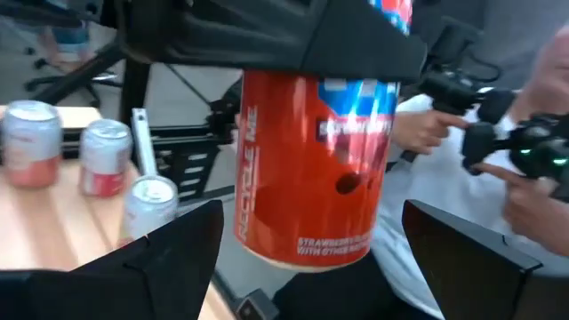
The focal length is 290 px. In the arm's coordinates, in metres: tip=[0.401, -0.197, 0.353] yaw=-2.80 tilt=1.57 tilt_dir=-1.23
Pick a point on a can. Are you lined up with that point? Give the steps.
Can: at (310, 160)
Going straight down, the gripper lands at: (313, 212)
Error right in the picture ≈ -0.011 m
Error up in the picture ≈ 0.000 m
Picture right, in the arm's axes = (cos(yaw), sin(yaw)) = (cos(-2.80), sin(-2.80)) = (-0.942, -0.335)
Picture up, in the arm's axes = (-sin(yaw), cos(yaw)) = (0.335, -0.942)
Move = error right * picture right + error up * picture up = -0.011 * (-0.942, -0.335) + 0.000 * (0.335, -0.942) = (0.010, 0.004) m
New position = tip + move = (0.401, -0.197) + (0.010, 0.004) = (0.411, -0.193) m
Distance to move = sqrt(0.010^2 + 0.004^2) = 0.011 m
Lined up (within 0.02 m)? 0.011 < 0.02, so yes
